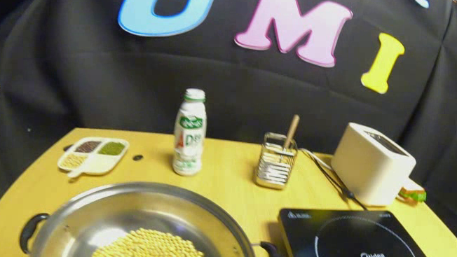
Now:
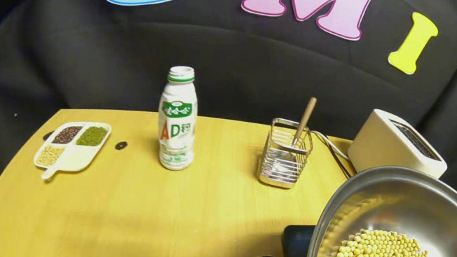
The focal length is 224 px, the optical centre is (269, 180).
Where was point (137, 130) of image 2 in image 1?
[150, 147]
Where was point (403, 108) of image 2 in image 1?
[379, 124]
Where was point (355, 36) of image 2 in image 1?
[330, 62]
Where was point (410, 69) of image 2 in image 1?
[382, 88]
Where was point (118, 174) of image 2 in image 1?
[137, 178]
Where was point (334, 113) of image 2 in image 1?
[317, 133]
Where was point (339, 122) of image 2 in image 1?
[322, 141]
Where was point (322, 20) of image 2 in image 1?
[301, 51]
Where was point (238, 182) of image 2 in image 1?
[239, 186]
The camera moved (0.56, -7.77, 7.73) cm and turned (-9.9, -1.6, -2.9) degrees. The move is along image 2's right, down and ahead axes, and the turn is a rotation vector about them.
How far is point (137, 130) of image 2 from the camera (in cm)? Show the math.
Match in image 1: (150, 147)
Lens distortion: too large to triangulate
Estimated depth ≈ 44.5 cm
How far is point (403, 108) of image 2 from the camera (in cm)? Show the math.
Match in image 1: (379, 124)
Lens distortion: too large to triangulate
Estimated depth ≈ 72.0 cm
